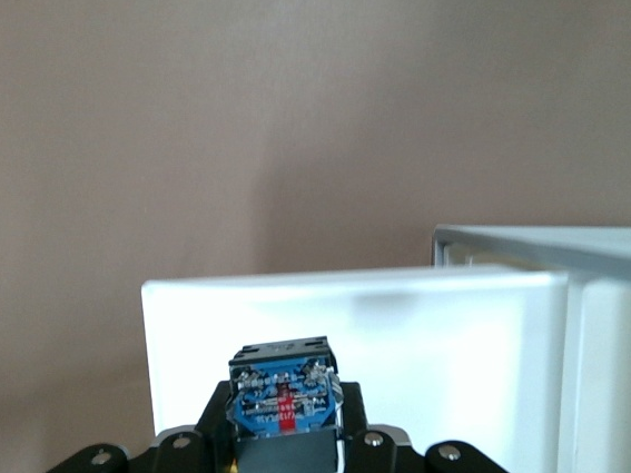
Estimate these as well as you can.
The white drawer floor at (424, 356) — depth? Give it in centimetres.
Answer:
30.0 cm.
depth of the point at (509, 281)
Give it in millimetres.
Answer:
299 mm.
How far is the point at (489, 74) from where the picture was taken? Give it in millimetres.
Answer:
402 mm.
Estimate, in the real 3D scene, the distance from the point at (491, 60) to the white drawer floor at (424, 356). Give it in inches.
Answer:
11.1 in.
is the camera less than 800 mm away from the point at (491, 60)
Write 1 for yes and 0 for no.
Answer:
1
